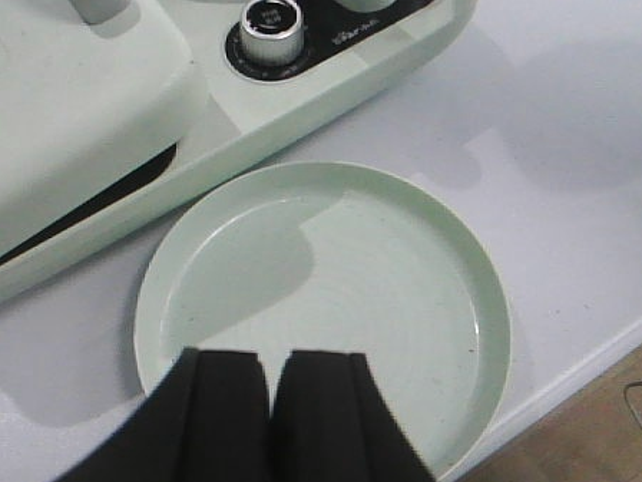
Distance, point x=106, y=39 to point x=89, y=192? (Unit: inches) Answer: roughly 2.6 in
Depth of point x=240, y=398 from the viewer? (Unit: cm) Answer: Somewhere near 9.9 cm.
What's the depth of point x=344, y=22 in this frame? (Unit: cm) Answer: It's 38.4 cm away.
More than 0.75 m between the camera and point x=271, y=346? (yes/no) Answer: No.
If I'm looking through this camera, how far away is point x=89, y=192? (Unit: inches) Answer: Roughly 12.1 in from the viewpoint.
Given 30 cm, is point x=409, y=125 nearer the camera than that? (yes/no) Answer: No.
